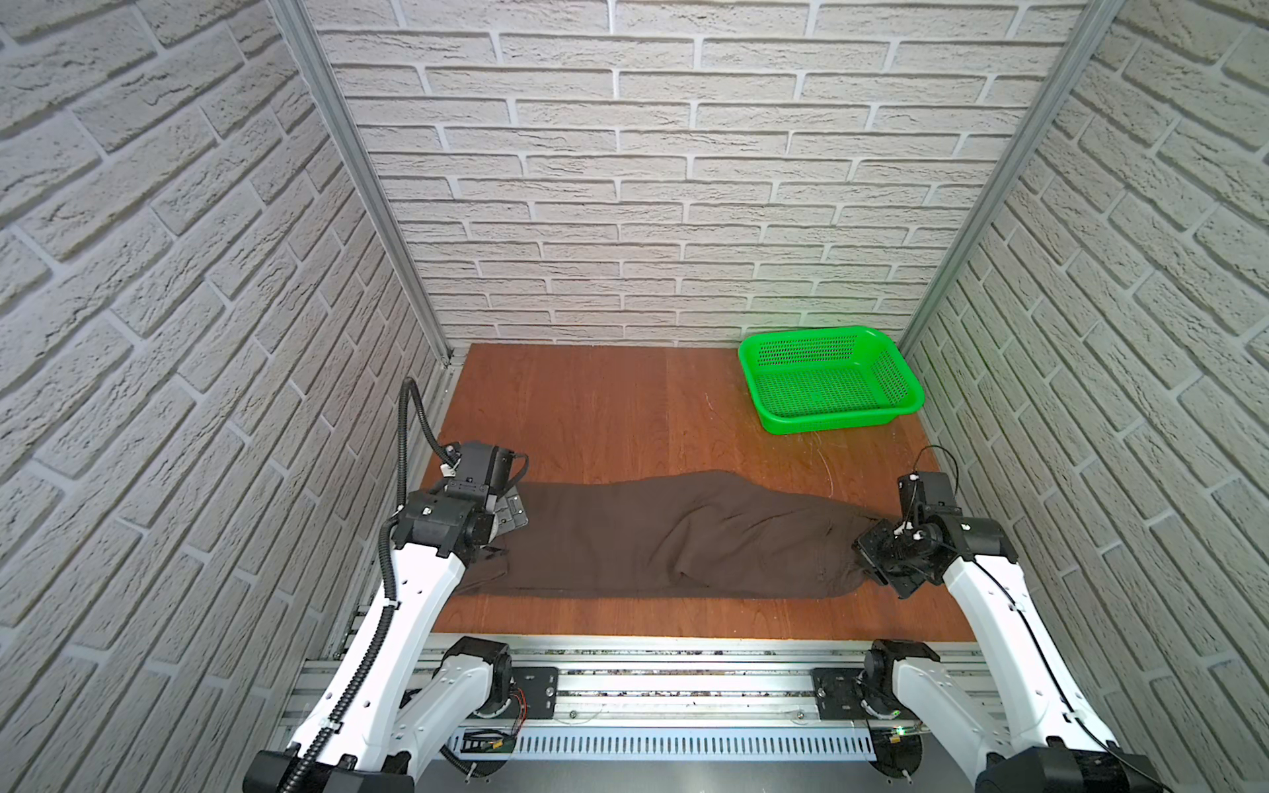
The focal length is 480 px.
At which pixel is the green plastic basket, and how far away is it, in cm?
(822, 378), 119.9 cm
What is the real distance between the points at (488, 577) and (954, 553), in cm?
72.0
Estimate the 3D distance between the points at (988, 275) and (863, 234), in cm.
25.9
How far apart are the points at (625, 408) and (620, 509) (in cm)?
26.9
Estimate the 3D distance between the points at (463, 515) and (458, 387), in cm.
74.5
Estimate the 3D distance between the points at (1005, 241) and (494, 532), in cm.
105.9
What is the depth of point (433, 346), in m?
1.228
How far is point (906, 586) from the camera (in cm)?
70.0
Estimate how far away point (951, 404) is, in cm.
108.5
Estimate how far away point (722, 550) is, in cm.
87.0
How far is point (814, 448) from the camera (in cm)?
107.1
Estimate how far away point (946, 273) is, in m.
1.070
